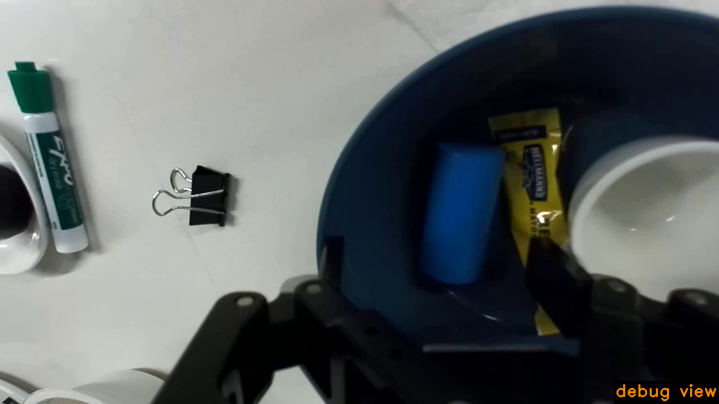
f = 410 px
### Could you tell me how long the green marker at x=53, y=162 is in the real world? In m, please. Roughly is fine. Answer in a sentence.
It's 0.12 m long.

